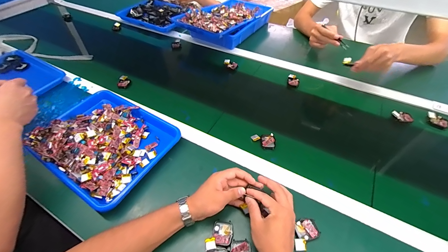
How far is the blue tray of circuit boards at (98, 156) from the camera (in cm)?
53.6
